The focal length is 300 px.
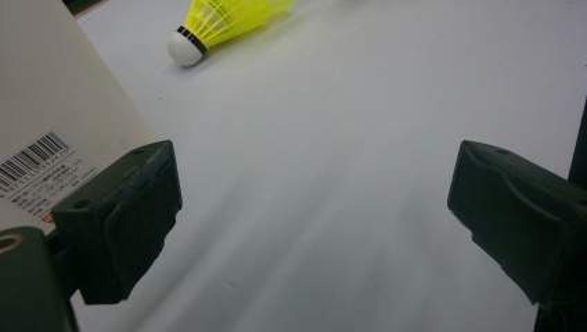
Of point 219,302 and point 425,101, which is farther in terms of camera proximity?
point 425,101

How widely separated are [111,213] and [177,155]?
0.394 ft

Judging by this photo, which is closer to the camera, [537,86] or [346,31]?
[537,86]

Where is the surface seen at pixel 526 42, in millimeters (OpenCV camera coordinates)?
(150, -80, 191)

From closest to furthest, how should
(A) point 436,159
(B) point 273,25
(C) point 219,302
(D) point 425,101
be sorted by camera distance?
(C) point 219,302 < (A) point 436,159 < (D) point 425,101 < (B) point 273,25

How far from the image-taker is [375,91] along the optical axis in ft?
0.609

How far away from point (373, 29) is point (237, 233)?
0.616ft

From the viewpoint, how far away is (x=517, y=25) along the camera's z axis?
203 millimetres

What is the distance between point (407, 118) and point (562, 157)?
7.0cm

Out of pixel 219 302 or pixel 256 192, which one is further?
pixel 256 192

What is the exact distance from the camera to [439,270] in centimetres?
11.4

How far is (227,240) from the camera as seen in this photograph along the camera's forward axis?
13.9cm

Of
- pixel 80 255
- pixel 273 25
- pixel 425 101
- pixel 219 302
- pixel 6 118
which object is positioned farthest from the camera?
pixel 273 25

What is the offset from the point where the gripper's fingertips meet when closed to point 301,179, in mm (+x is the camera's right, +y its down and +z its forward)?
(-1, 11, 46)

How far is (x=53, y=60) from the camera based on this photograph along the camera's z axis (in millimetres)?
107

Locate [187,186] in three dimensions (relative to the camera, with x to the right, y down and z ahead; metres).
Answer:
(-0.058, 0.011, 0.165)

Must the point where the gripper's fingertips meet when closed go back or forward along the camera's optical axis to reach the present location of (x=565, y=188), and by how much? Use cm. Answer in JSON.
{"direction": "back", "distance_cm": 4.5}

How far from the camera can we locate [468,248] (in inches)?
4.62

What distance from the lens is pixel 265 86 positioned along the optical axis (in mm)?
211

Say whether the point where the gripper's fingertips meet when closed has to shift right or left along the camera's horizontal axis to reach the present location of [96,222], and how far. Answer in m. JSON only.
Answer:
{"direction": "left", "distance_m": 0.046}

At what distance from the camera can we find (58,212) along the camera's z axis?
0.203 feet

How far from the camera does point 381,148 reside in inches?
6.17

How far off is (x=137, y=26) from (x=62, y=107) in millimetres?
267

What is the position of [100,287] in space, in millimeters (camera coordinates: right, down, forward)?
(-44, 28, 68)

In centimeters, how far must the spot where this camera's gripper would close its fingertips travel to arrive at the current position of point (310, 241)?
4.4

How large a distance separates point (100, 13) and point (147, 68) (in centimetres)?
20.0

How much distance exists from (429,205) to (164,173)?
0.108 m
